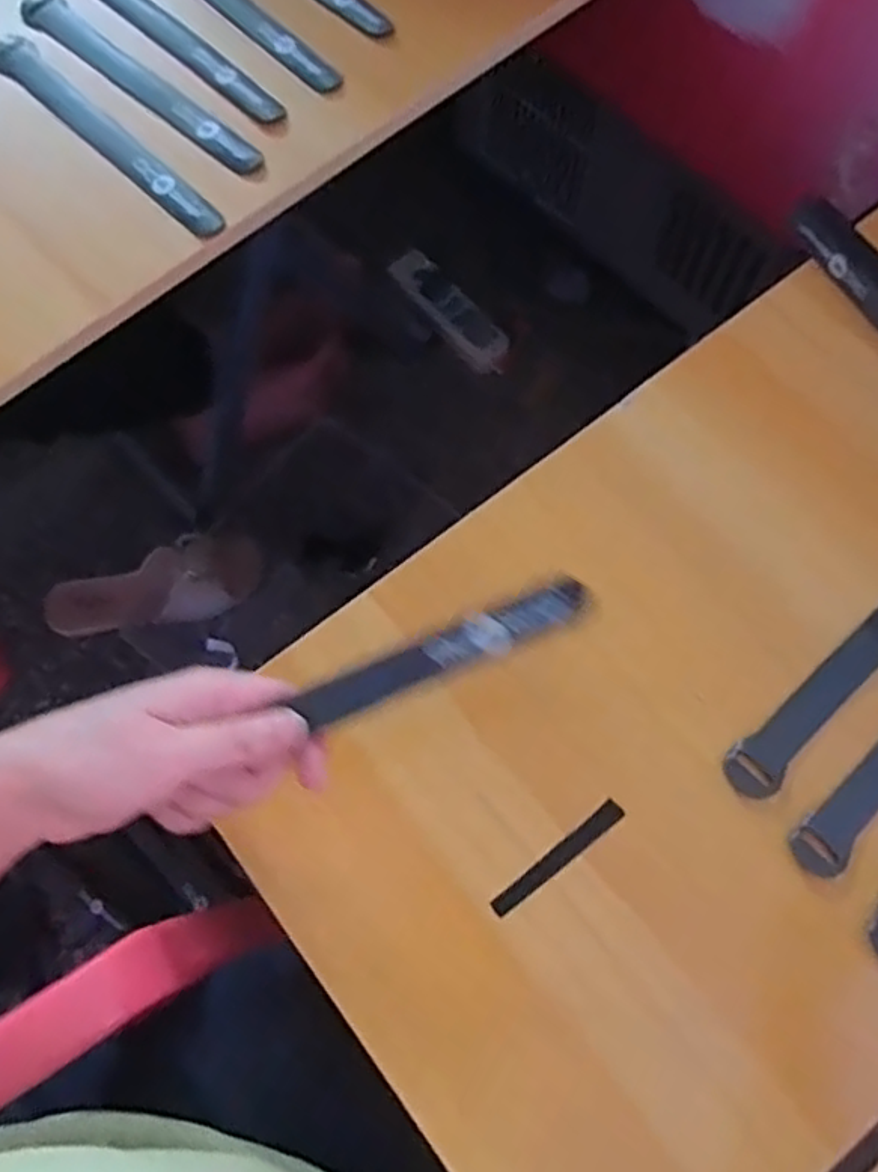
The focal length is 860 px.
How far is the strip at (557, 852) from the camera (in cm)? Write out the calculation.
Endpoints: (494, 914), (619, 805)
True span ≈ 7.3 cm
Span in pixels = √((619 - 494)² + (914 - 805)²) = 166 px
Distance = focal length · true span / span in pixels = 860 · 7.3 / 166 = 37.8 cm
